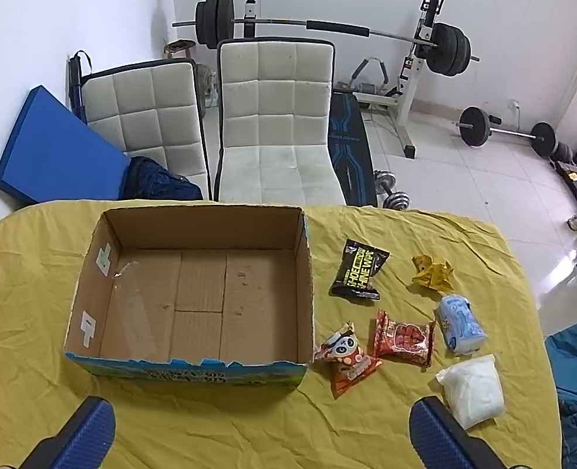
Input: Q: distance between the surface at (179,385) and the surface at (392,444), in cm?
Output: 32.7
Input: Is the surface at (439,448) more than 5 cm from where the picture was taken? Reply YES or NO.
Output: YES
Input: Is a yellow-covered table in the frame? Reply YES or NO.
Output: YES
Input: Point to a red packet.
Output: (403,339)
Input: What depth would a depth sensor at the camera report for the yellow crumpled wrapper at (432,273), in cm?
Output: 63.9
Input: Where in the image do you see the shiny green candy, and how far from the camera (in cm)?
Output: Not visible
